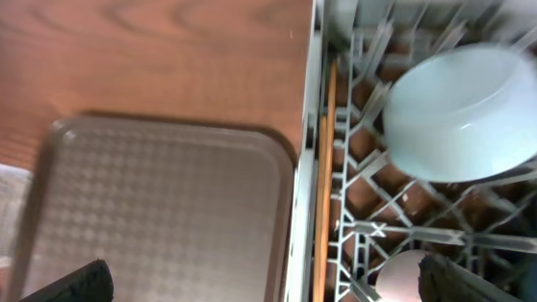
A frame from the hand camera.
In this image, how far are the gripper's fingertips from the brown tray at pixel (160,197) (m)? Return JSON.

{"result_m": 0.276}

